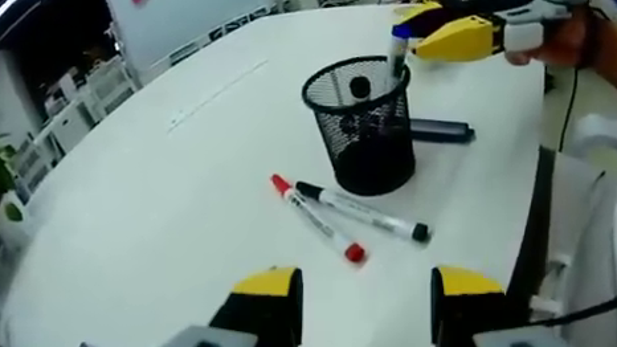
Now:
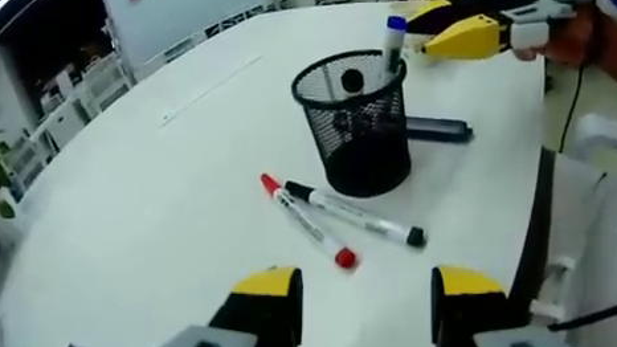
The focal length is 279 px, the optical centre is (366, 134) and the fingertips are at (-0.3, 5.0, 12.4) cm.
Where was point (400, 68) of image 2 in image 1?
[404, 73]
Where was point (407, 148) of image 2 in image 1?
[411, 149]
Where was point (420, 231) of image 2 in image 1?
[424, 227]
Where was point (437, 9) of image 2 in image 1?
[428, 12]
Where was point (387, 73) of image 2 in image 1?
[392, 79]
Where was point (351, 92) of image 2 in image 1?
[359, 97]
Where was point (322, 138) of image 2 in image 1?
[331, 140]
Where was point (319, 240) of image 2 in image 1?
[330, 236]
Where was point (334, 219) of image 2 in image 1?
[343, 216]
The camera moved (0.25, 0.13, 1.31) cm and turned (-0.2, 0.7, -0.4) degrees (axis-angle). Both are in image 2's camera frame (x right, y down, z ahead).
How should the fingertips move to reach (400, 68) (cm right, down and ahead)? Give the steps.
Match in image 1: (404, 73)
Lens distortion: small
Without the rotation = (404, 73) rotated by (0.2, -0.7, 0.4) degrees = (401, 72)
Shift in y = 72 - 68 = 4 px, too small to triangulate
Depth ≈ 20.4 cm
Right of the camera ≈ 2.5 cm
Down from the camera ≈ -5.0 cm
From the fingertips = (right, down, depth) - fingertips = (2.5, -5.0, 20.4) - (-0.3, 5.0, 12.4) = (2.8, -10.0, 8.0) cm
Between the fingers? no
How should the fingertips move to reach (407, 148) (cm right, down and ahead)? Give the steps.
Match in image 1: (411, 149)
Lens distortion: small
Without the rotation = (411, 149) rotated by (0.2, -0.7, 0.4) degrees = (407, 148)
Shift in x = 407 - 407 = 0 px, too small to triangulate
Depth ≈ 24.2 cm
Right of the camera = (x - centre x) * depth / focal length = (407 - 366) * 24.2 / 279 = 3.6 cm
Down from the camera = (y - centre y) * depth / focal length = (148 - 134) * 24.2 / 279 = 1.2 cm
From the fingertips = (right, down, depth) - fingertips = (3.6, 1.2, 24.2) - (-0.3, 5.0, 12.4) = (3.9, -3.8, 11.8) cm
Between the fingers? no
